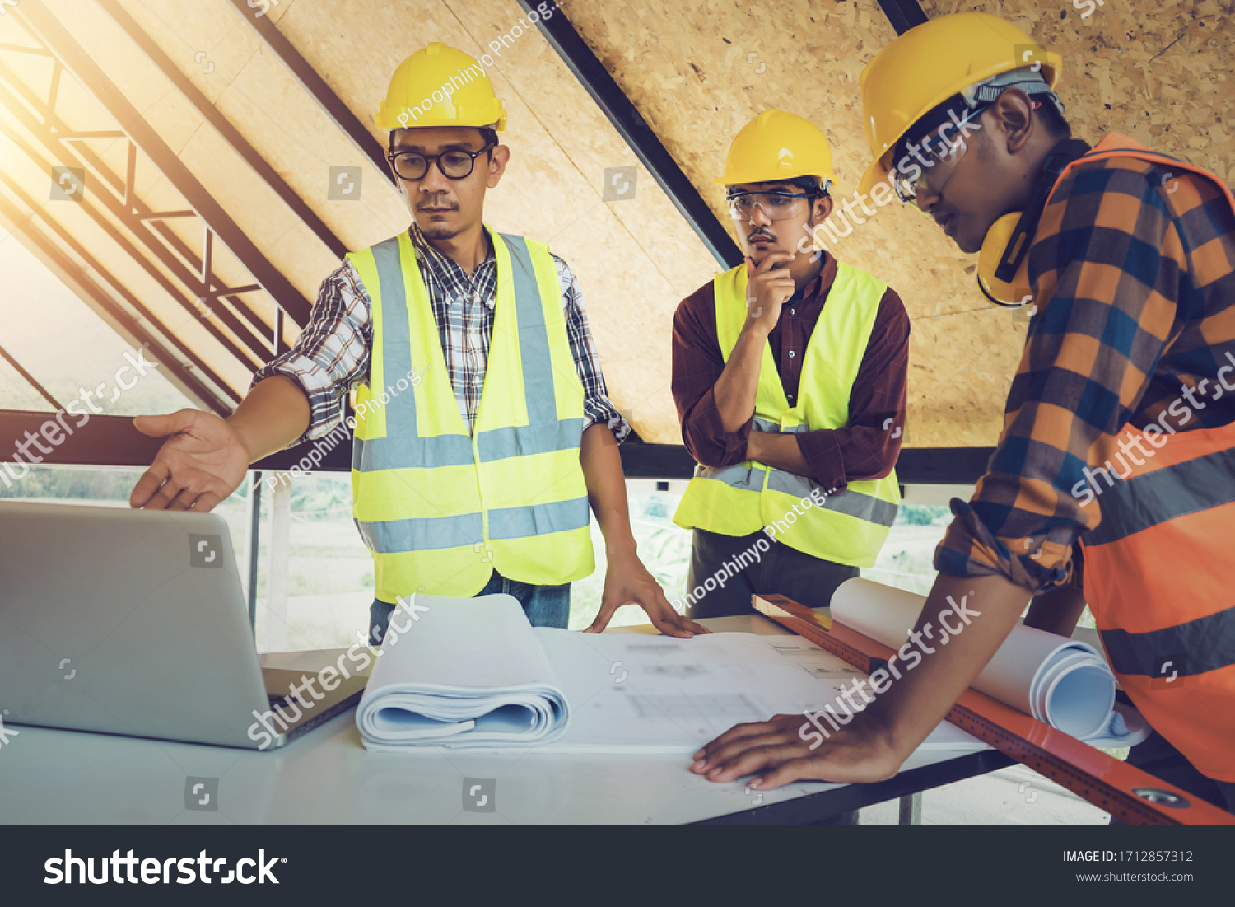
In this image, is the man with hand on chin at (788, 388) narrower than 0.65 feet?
No
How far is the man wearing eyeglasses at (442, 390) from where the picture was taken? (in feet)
4.8
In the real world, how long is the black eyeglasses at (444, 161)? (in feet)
0.5
